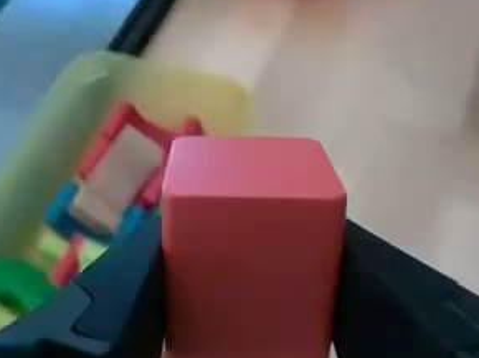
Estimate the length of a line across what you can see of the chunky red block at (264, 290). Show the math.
Real size ~ 2.7 cm
Edge pixels: (167, 290), (334, 290)
Apparent size = 334 - 167 = 167 px
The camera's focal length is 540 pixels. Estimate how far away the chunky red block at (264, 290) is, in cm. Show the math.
Distance = focal length * real size / apparent size = 540 * 2.7 / 167 = 8.7 cm
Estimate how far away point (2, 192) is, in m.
0.311
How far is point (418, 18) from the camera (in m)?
0.395
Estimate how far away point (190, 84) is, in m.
0.328
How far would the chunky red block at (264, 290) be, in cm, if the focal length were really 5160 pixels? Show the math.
Distance = focal length * real size / apparent size = 5160 * 2.7 / 167 = 83.4 cm
